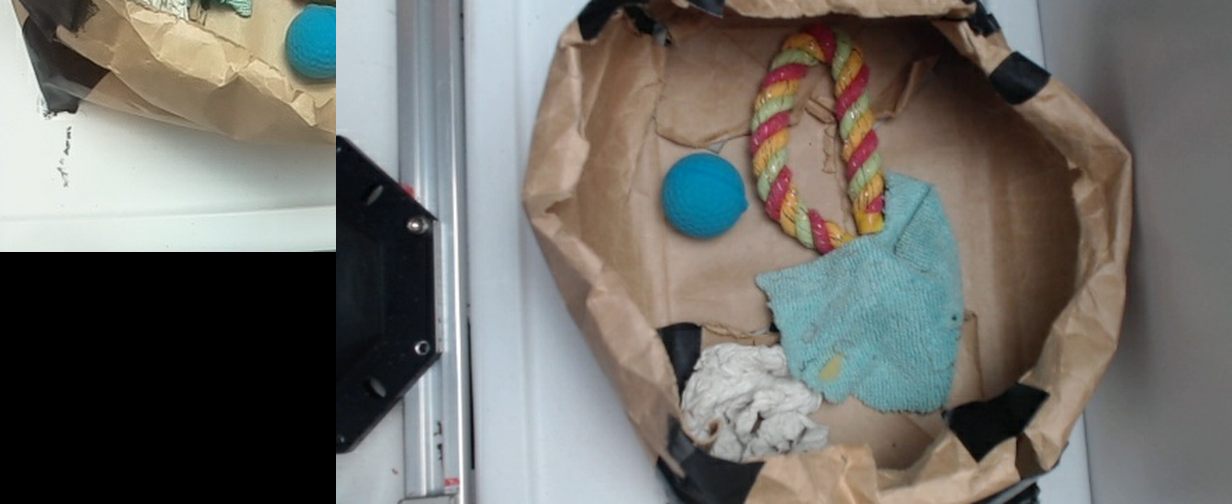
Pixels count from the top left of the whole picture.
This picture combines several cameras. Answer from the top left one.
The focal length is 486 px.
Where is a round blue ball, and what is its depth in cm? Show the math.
Location: (325, 41)
Edge pixels: (322, 6), (322, 81)
Size in the image = 81 - 6 = 75 px
Real size ~ 4.1 cm
Distance from the camera = focal length * real size / size in the image = 486 * 4.1 / 75 = 26.6 cm
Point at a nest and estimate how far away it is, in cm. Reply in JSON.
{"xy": [210, 69], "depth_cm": 18.6}
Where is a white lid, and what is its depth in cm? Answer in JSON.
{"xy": [255, 185], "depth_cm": 28.2}
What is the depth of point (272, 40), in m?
0.287
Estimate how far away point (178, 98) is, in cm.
20.0
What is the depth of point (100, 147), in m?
0.287
